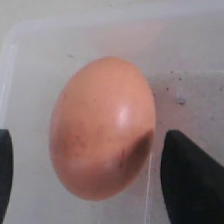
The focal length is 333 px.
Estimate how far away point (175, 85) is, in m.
0.156
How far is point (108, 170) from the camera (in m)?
0.118
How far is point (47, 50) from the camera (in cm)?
21.3
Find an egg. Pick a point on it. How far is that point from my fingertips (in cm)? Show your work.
Where the fingertips would meet: at (89, 153), depth ≈ 12.0 cm
Egg: at (101, 128), depth ≈ 12.0 cm
Ahead = object depth - fingertip depth = 12.0 - 12.0 = 0.0 cm
Right of the fingertips ≈ 0.5 cm
Down from the fingertips ≈ -0.9 cm
Total distance = √(ahead² + right² + down²) = √(0.0² + 0.5² + (-0.9)²) = 1.0 cm
